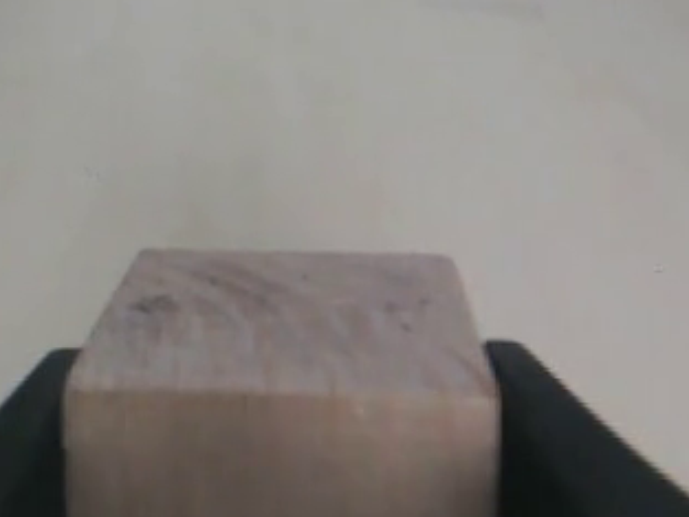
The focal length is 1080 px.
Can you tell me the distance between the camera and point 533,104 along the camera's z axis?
68.2 cm

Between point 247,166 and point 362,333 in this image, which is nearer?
point 362,333

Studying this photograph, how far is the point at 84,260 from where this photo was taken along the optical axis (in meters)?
0.530

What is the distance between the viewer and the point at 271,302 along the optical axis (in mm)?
119

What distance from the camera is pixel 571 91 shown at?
0.698 metres

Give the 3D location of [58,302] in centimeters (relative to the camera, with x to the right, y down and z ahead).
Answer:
(-13.4, 2.1, 50.6)

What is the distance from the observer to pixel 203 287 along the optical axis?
122mm

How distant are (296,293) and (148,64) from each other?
59.7 centimetres

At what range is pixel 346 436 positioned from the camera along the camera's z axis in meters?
0.100

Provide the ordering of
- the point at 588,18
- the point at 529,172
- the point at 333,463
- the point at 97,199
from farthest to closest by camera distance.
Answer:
the point at 588,18, the point at 529,172, the point at 97,199, the point at 333,463

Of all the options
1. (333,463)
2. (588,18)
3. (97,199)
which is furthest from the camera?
(588,18)

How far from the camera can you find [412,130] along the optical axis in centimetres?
64.7

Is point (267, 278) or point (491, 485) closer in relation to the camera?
point (491, 485)

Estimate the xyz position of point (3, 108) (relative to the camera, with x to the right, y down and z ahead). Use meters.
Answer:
(-0.205, -0.089, 0.636)

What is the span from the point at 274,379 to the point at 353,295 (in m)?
0.021

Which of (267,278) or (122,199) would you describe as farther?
(122,199)

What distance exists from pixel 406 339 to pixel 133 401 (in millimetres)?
28

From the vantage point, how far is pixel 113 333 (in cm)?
11.0

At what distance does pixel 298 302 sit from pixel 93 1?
0.694 metres

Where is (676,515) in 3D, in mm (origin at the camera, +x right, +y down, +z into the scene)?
(24, 19, 85)

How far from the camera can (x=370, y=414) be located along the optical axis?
9.9cm

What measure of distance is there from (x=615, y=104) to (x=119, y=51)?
0.321m

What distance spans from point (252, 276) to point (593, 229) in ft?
1.570
